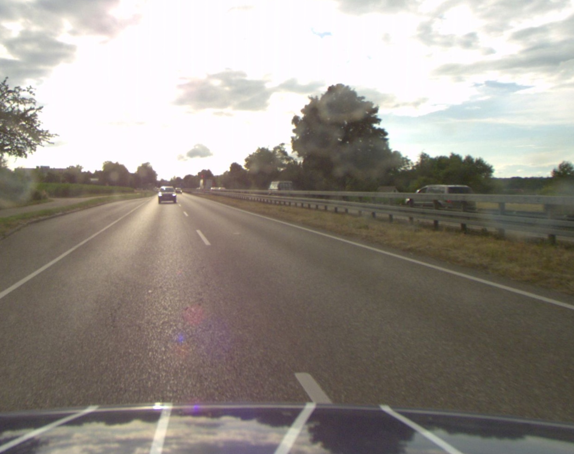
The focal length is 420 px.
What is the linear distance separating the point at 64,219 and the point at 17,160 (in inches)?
576

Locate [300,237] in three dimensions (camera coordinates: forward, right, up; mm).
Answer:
(13702, 269, -308)

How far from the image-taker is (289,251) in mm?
10840

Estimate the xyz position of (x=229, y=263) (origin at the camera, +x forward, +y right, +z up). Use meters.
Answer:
(9.09, -1.28, -0.79)

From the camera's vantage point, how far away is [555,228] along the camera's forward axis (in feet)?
34.7

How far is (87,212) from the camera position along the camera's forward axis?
25.0 meters

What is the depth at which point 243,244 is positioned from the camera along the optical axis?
12.0 metres

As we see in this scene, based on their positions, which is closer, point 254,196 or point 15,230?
point 15,230

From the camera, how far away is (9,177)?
32585 mm

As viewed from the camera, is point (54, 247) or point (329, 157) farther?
point (329, 157)

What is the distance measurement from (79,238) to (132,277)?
22.3 ft

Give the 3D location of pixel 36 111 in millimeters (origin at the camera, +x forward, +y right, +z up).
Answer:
(25410, -17135, 7945)

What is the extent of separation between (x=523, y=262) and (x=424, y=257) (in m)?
1.56

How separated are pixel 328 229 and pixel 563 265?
7.08 m

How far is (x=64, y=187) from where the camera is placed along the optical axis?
48.9 metres

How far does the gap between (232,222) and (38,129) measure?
20.2 metres

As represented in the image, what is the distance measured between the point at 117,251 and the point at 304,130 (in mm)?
44809

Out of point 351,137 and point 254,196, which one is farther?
point 351,137

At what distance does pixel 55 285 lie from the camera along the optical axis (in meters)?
6.71

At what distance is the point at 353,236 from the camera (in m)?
13.4

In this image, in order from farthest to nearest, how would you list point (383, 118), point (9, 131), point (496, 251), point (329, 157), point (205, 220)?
point (383, 118), point (329, 157), point (9, 131), point (205, 220), point (496, 251)

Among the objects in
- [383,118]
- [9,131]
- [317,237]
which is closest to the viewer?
[317,237]

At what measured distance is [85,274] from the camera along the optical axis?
25.2 ft
